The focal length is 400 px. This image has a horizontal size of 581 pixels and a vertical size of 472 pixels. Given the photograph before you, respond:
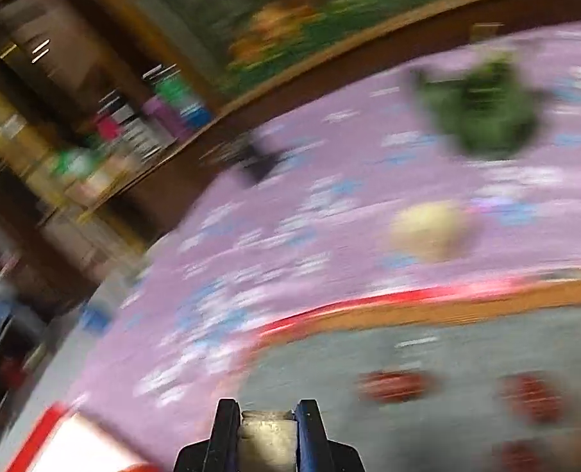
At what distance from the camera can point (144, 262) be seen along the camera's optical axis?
2219 millimetres

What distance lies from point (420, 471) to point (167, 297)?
379 millimetres

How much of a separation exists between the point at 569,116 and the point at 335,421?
32.9cm

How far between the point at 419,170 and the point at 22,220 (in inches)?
159.16

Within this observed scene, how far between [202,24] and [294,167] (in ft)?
3.836

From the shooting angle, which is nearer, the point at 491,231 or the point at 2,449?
the point at 491,231

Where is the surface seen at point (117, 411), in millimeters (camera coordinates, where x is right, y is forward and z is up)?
(-175, 341, -172)

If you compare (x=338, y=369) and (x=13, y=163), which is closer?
(x=338, y=369)

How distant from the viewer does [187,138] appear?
160.3 cm

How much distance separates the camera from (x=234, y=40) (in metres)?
1.391

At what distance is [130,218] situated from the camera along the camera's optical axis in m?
2.252

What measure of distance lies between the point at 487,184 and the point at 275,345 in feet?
0.674

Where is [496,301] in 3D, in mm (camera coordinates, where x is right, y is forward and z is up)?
(113, 193, -31)

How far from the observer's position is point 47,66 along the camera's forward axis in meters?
1.956

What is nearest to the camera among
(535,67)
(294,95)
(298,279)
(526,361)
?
(526,361)

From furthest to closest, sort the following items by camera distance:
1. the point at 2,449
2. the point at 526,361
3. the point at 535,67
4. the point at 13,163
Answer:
the point at 2,449 → the point at 13,163 → the point at 535,67 → the point at 526,361

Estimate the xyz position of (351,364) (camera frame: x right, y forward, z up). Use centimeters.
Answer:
(3.6, 22.1, -7.4)

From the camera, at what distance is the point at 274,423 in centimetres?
10.5

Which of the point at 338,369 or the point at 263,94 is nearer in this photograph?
the point at 338,369

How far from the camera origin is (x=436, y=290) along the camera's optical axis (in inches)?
8.79

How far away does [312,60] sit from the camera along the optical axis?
126.9 cm

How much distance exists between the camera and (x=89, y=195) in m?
2.006

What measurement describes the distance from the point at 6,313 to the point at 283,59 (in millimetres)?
3365
